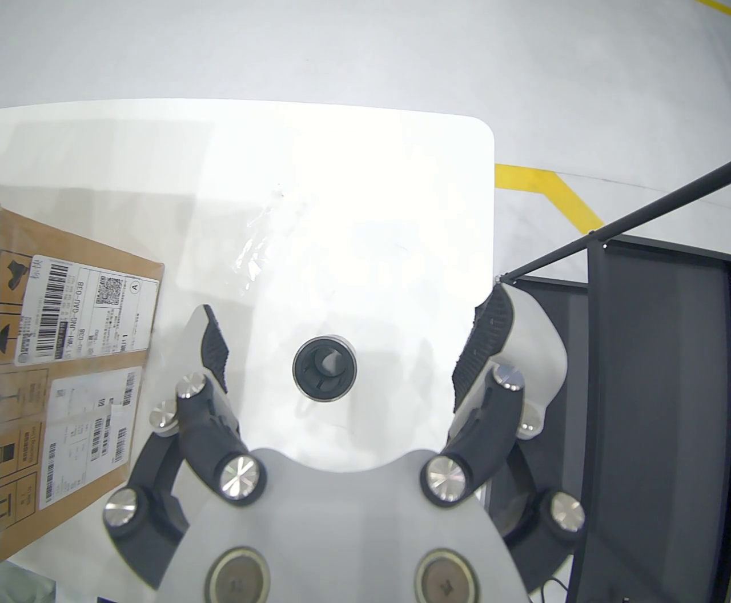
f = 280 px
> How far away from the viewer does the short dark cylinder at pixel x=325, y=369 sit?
0.222 meters
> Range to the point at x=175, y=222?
0.307 meters
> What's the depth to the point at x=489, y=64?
1.065 meters
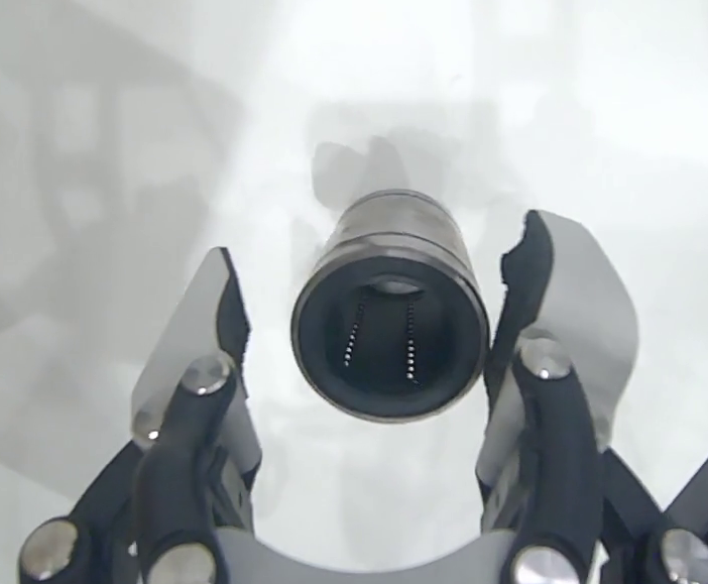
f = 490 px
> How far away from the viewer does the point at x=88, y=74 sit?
0.173 meters
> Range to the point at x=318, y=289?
0.117 meters
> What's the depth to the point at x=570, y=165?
0.161 meters
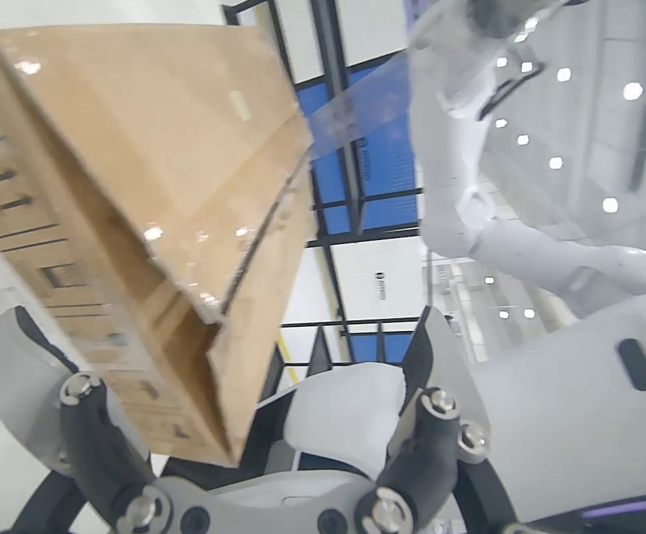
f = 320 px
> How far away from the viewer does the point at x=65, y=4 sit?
0.266 meters
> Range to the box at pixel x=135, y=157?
0.117 meters
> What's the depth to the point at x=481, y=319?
4.525 meters
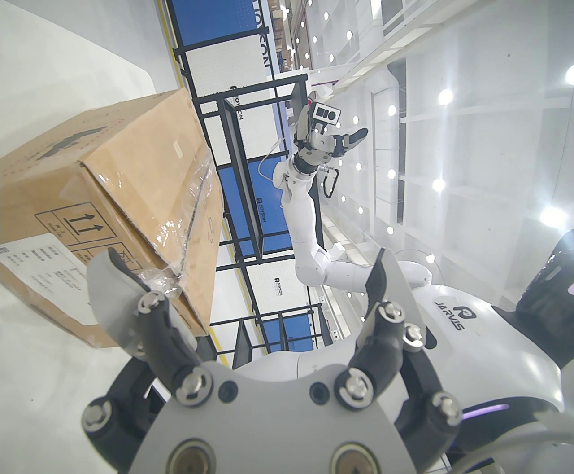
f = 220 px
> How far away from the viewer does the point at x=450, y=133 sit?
3.451 meters
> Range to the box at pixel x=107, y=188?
0.137 meters
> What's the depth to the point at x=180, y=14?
2.243 meters
